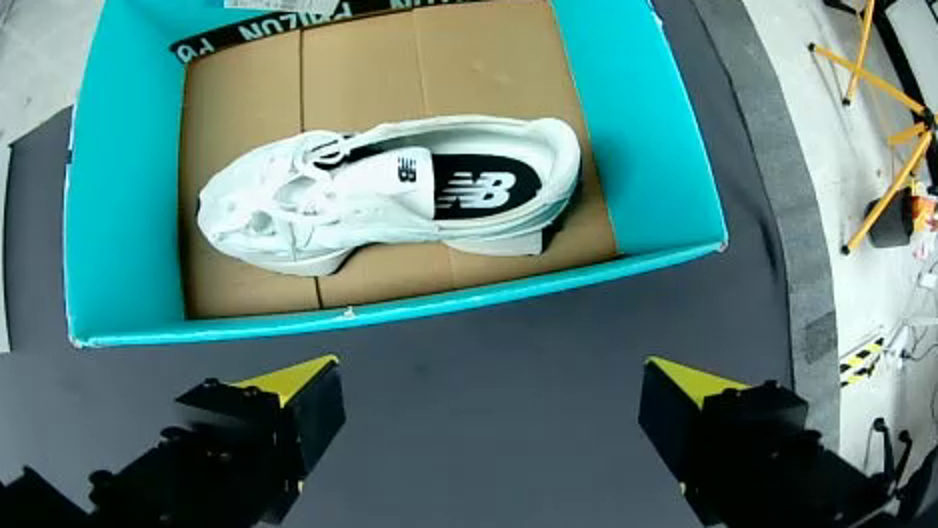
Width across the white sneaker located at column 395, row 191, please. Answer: 7.7cm
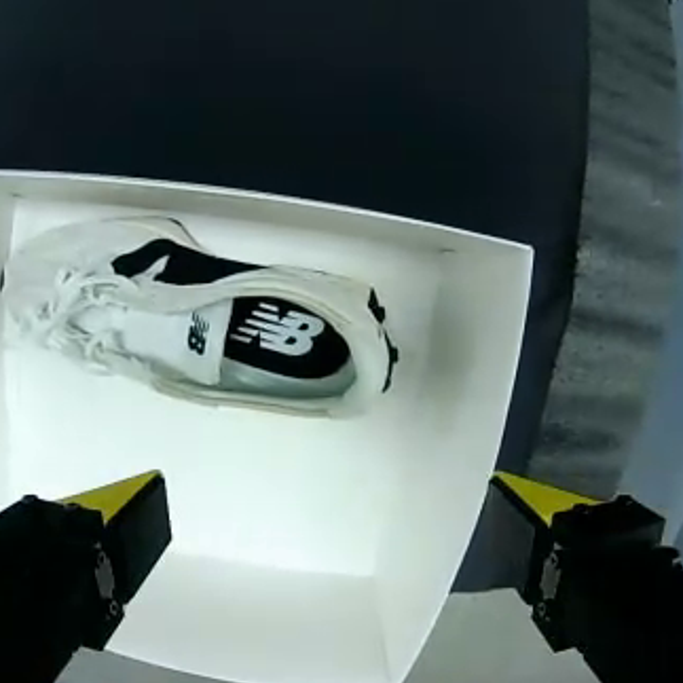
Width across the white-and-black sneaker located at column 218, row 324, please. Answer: 8.7cm
